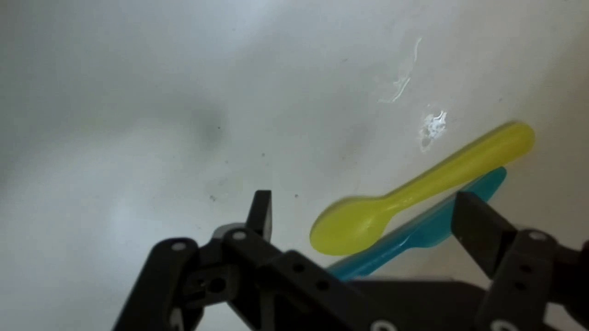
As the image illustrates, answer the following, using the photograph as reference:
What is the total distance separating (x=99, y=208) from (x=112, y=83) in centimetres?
7.5

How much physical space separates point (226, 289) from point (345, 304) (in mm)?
55

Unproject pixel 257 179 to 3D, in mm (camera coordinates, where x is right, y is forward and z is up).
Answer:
(-25, 209, -8)

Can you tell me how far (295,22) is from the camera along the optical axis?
18.6 cm

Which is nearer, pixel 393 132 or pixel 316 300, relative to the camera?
pixel 316 300

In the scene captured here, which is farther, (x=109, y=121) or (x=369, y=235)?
(x=369, y=235)

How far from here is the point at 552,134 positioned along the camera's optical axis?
0.222 metres

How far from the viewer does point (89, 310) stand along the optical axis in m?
0.222

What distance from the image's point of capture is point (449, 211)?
22.6cm

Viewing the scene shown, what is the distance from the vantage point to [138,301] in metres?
0.085

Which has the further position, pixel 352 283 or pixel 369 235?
pixel 369 235

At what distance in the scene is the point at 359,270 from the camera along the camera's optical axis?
0.746 feet

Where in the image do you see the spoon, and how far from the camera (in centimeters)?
(414, 191), 22.0 centimeters

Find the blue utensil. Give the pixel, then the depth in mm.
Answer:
[424,232], 227 mm

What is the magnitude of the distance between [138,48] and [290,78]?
3.28 inches

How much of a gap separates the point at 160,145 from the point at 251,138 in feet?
0.172

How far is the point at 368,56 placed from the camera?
0.643 feet

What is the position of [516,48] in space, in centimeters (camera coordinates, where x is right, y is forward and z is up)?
(13.2, 20.4, 7.2)

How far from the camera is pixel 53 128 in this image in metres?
0.188
